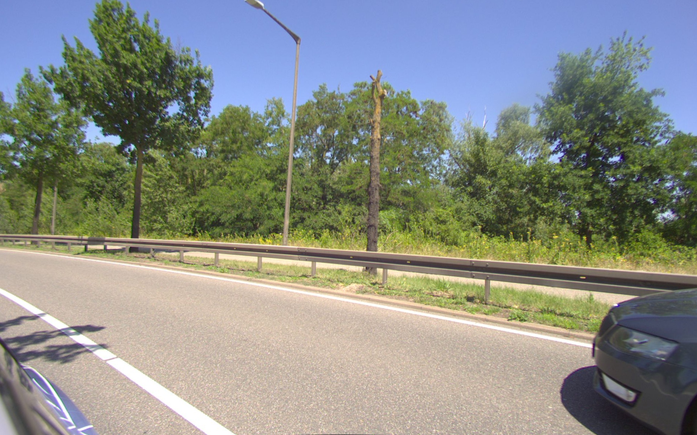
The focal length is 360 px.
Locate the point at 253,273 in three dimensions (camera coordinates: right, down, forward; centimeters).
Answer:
(-229, 142, 926)

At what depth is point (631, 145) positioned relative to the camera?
1537 cm

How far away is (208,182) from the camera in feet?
109

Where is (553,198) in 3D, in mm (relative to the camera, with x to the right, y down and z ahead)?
(9107, -749, 15713)

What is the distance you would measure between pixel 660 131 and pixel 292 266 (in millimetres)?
19200

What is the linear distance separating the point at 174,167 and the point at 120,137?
1983cm

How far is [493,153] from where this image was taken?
27.2m

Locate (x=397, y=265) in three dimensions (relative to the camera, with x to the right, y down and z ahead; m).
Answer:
(0.99, 0.87, 6.59)

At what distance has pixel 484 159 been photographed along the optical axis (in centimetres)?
2412

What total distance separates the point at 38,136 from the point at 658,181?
33.3 metres

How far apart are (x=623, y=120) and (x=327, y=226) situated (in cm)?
1623

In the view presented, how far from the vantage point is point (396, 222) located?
73.4ft

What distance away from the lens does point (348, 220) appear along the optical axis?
2044cm

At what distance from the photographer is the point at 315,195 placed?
2545cm

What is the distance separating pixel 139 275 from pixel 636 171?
17.9 m

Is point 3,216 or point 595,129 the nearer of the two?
point 595,129

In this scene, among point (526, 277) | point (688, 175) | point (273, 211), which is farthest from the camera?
point (273, 211)

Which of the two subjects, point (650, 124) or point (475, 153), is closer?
point (650, 124)

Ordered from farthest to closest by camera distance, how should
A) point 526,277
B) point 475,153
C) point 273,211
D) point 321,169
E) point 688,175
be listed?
point 321,169
point 273,211
point 475,153
point 688,175
point 526,277

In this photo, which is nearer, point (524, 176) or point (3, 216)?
point (524, 176)

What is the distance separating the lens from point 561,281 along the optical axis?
4894mm

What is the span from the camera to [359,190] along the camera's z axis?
23786 mm

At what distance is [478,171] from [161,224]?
24.0m
